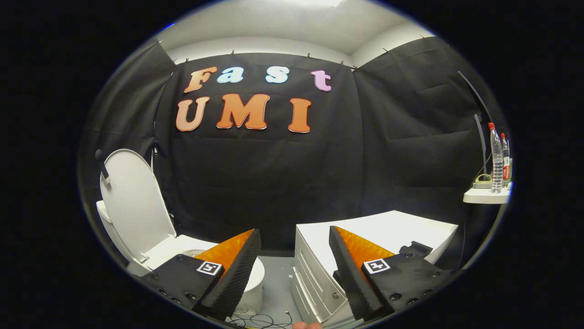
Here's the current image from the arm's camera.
<question>What's the additional depth of the spot at pixel (190, 117) compared with the spot at pixel (414, 139)? Spell it out.</question>
<answer>Fourteen centimetres</answer>
<question>Guess how far the spot at pixel (266, 65) is from the lens. Spell it out.</question>
<answer>One hundred one centimetres</answer>
<question>How much further from the lens than the spot at pixel (380, 230) is the spot at pixel (256, 169)? Spell it out.</question>
<answer>Fifty-nine centimetres</answer>
<question>For my depth test, please say which of the spot at pixel (404, 186) and the spot at pixel (370, 188) is the farther object.</question>
<answer>The spot at pixel (370, 188)</answer>
<question>If you stretched a string from the spot at pixel (266, 65) straight to the spot at pixel (404, 186), how long would it be? Spell it out.</question>
<answer>One hundred sixty-four centimetres</answer>
<question>The spot at pixel (370, 188) from the spot at pixel (256, 169), distance? Spell it out.</question>
<answer>Ninety-four centimetres</answer>
